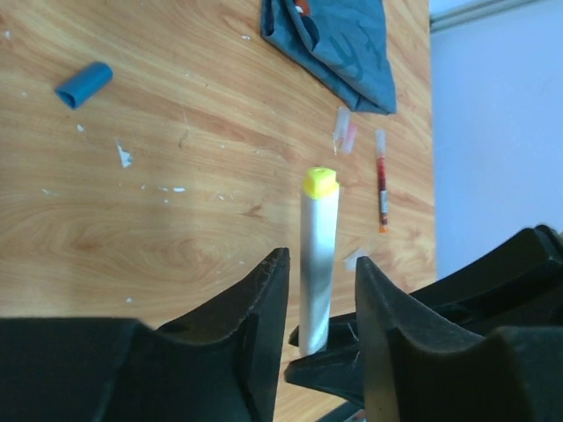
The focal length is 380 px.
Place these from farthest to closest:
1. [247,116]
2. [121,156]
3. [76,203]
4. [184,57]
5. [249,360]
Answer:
1. [247,116]
2. [184,57]
3. [121,156]
4. [76,203]
5. [249,360]

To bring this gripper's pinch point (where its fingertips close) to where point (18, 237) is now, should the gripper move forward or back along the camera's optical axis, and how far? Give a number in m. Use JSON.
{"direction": "forward", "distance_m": 0.049}

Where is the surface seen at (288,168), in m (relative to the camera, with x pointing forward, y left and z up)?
(0.365, -0.007, 0.041)

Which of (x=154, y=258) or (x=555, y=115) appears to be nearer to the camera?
(x=154, y=258)

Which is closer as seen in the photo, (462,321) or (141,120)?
(462,321)

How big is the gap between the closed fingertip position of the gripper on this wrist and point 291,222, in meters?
0.217

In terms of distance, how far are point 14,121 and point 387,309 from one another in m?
0.203

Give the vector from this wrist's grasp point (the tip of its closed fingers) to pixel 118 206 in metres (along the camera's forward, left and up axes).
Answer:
(0.088, 0.112, 0.023)

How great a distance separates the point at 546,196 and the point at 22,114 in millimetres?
787

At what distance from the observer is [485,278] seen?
0.154 meters

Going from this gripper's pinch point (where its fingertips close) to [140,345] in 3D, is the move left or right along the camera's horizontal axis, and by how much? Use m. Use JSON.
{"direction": "left", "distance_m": 0.028}

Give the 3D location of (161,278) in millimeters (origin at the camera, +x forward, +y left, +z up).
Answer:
(255, 77, -44)

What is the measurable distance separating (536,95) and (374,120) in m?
0.424

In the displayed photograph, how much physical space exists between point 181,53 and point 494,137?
2.259ft

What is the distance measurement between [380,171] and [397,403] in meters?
0.485

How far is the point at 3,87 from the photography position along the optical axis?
19.7 centimetres

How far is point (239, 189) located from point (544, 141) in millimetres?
665

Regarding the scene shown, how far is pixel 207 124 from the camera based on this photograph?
11.51 inches

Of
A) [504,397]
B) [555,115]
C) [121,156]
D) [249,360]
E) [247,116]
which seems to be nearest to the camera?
[504,397]

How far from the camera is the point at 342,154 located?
44.8 cm

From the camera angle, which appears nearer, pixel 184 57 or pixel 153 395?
pixel 153 395

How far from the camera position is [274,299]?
0.335 ft

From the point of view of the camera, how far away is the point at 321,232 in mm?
131

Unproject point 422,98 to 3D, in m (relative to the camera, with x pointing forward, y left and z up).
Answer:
(0.702, -0.271, 0.217)

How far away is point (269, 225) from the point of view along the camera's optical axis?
1.116ft

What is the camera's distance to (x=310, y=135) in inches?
15.68

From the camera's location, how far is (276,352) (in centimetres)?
10.4
